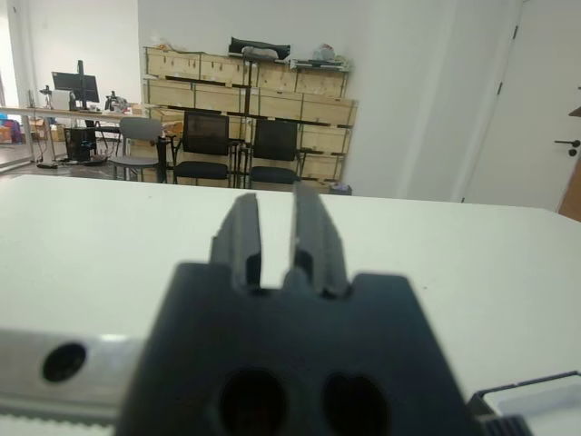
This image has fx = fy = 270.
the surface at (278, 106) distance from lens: 277.8 centimeters
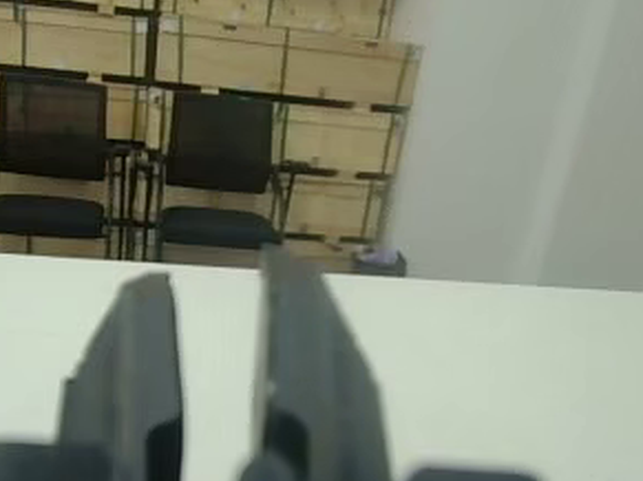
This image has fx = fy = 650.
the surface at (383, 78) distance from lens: 291.1 centimeters
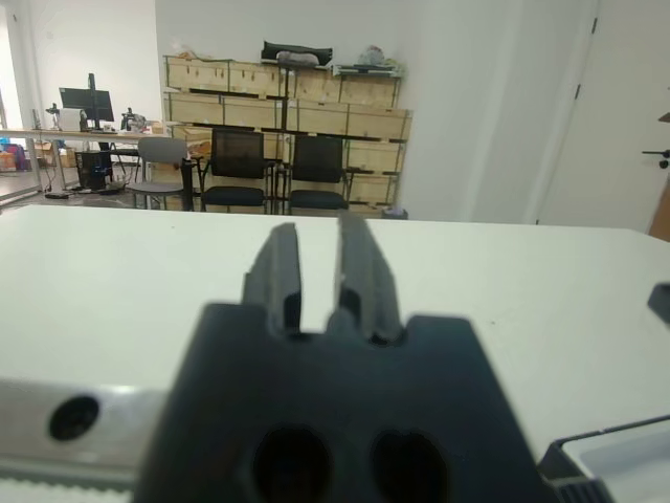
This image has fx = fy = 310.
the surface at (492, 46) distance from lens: 217.1 centimeters
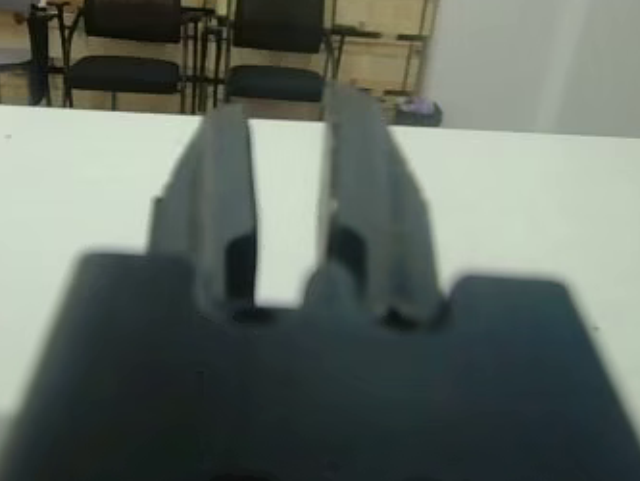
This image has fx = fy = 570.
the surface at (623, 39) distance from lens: 231.4 centimeters
